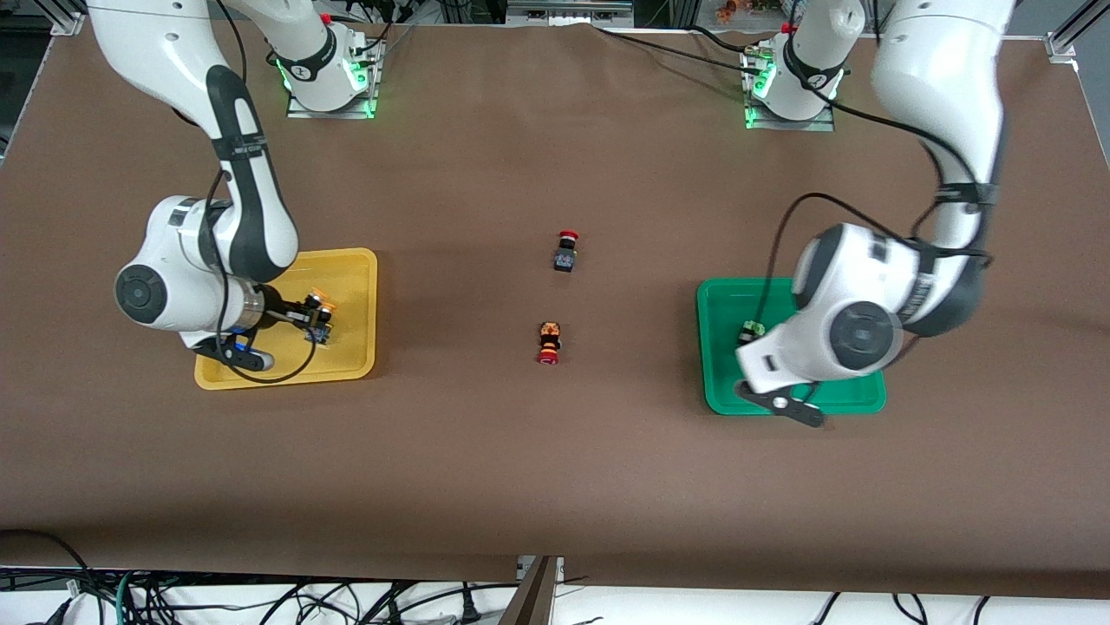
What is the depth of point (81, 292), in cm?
112.2
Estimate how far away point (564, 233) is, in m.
1.15
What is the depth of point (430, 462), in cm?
101.4
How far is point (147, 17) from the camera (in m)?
0.59
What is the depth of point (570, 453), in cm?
102.2
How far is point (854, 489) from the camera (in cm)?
100.4
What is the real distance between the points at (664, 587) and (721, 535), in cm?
13.0
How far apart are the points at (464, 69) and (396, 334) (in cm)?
63.8
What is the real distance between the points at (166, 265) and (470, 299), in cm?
53.0
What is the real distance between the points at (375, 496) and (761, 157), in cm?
102.8
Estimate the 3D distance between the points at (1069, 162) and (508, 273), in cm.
123.1
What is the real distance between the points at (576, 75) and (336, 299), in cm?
71.7
